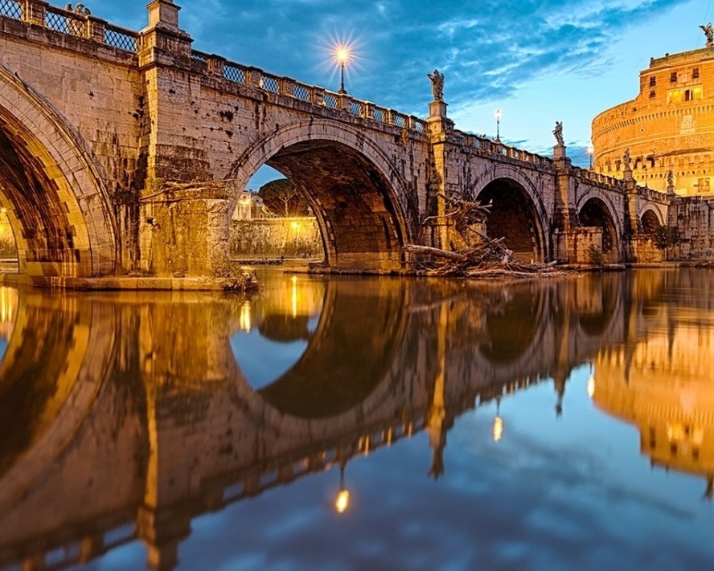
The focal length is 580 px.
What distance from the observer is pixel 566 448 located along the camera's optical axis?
127 inches

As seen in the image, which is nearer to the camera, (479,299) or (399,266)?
(479,299)

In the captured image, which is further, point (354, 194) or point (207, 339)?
point (354, 194)

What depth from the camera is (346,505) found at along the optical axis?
2.53 meters

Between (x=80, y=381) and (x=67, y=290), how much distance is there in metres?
10.0

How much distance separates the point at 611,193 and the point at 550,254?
11579mm

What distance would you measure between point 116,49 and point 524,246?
23.5m

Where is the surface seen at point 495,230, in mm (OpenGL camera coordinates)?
(7844, 3149, -32543)

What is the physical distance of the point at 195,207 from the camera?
504 inches

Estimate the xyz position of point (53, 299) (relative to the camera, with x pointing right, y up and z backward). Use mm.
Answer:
(-5784, -258, -11497)

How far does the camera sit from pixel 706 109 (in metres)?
61.7

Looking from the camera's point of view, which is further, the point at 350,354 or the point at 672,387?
the point at 350,354

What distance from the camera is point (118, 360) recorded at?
18.2ft

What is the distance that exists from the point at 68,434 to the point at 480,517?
2365 millimetres

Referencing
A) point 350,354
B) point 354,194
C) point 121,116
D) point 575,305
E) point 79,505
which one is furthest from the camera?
point 354,194

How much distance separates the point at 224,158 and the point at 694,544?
15.4 metres

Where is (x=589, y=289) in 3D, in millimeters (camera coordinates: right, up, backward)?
(6223, -100, -15365)

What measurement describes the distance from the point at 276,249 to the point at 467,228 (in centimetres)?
2568

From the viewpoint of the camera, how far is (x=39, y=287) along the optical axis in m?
14.8

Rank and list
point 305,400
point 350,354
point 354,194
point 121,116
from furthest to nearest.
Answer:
1. point 354,194
2. point 121,116
3. point 350,354
4. point 305,400

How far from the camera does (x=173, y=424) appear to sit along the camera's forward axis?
3.62 metres

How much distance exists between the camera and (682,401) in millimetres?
4061

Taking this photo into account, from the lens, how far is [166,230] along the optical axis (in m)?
13.5
